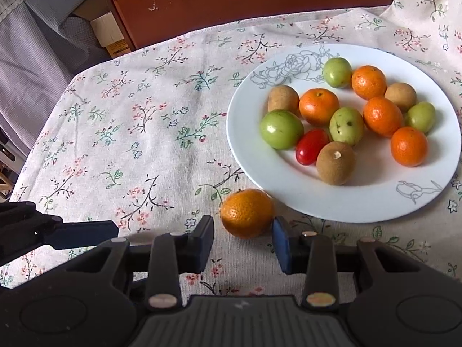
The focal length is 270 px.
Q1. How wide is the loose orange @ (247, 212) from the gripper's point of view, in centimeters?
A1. approximately 3.5cm

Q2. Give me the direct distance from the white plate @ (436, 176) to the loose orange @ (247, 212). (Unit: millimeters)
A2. approximately 136mm

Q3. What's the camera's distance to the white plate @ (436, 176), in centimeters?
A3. approximately 15.3cm

